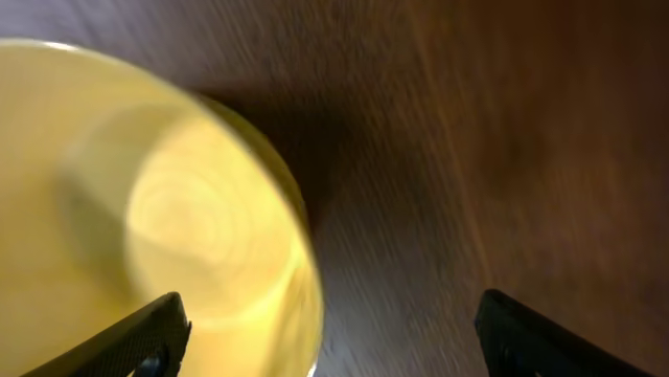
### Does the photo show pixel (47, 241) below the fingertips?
no

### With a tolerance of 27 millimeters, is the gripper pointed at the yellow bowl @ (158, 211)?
no

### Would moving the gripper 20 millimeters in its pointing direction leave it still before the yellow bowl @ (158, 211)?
yes

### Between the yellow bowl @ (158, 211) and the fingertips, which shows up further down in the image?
the fingertips

